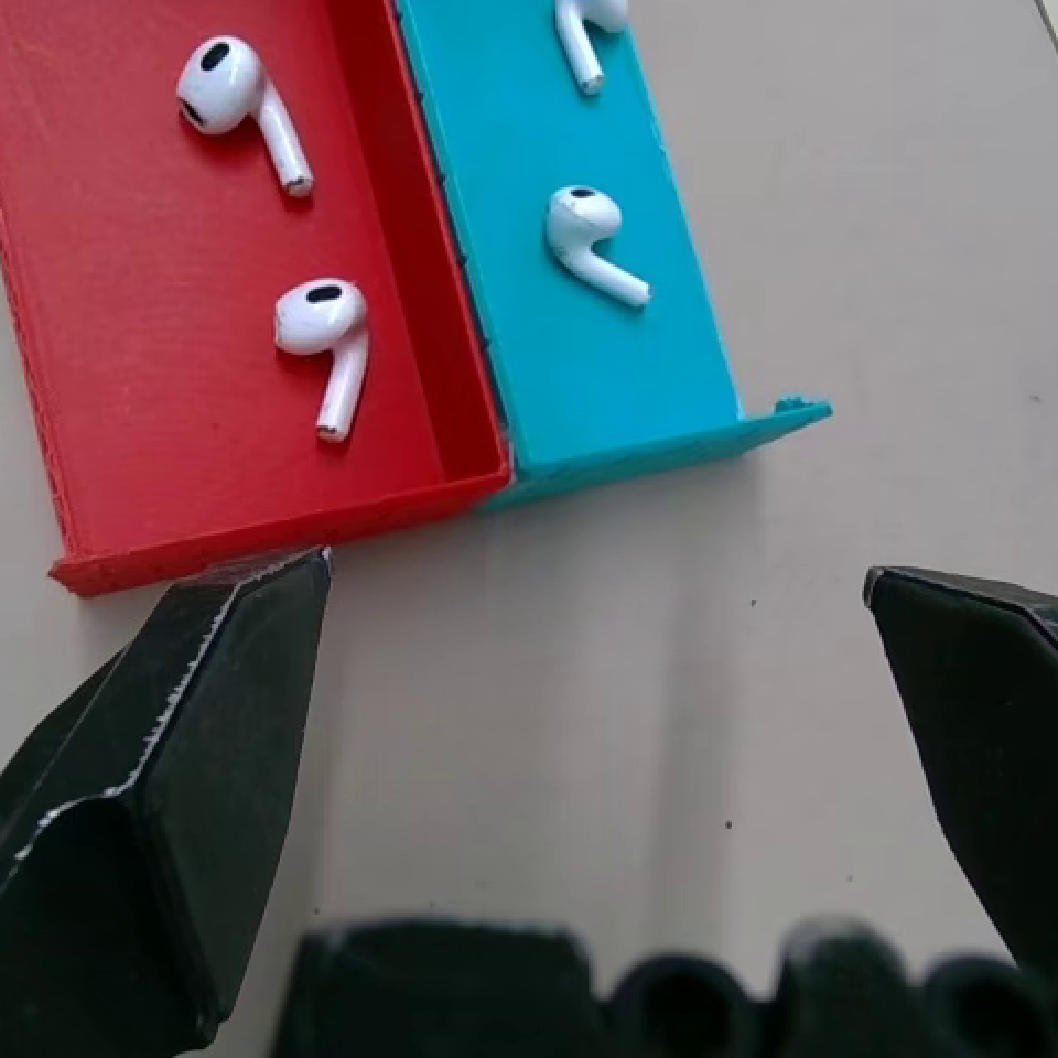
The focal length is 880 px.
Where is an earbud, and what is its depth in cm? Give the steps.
Location: (585, 219)
Edges: (569, 189), (611, 295)
Size in pixels = sqrt((611 - 569)^2 + (295 - 189)^2) = 114 px
True size ≈ 2.3 cm
Distance from the camera = focal length * true size / size in pixels = 880 * 2.3 / 114 = 17.8 cm
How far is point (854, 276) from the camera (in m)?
0.222
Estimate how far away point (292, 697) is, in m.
0.088
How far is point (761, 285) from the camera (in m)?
0.210
